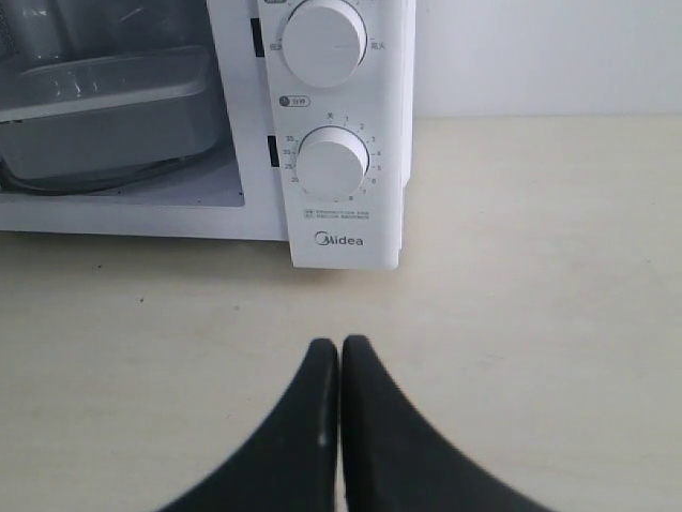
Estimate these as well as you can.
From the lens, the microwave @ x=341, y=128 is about 323 millimeters away.
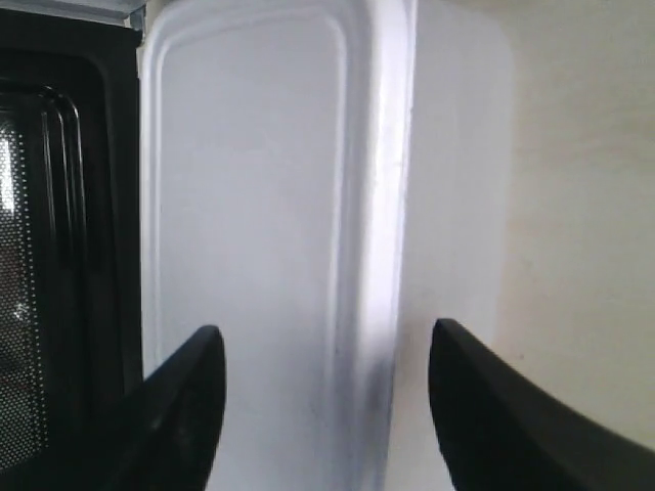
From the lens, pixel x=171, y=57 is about 191 millimeters away.
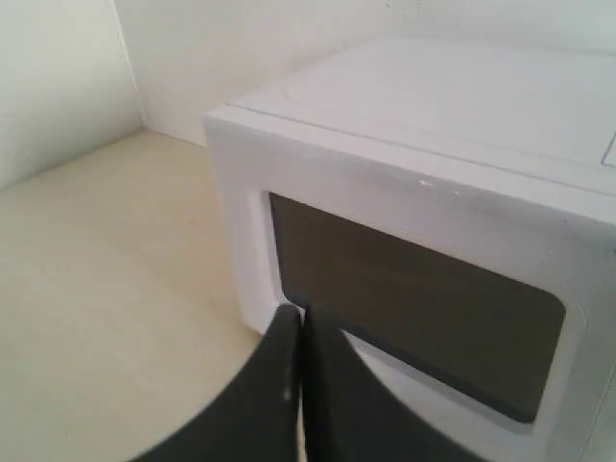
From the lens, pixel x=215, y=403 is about 72 millimeters away.
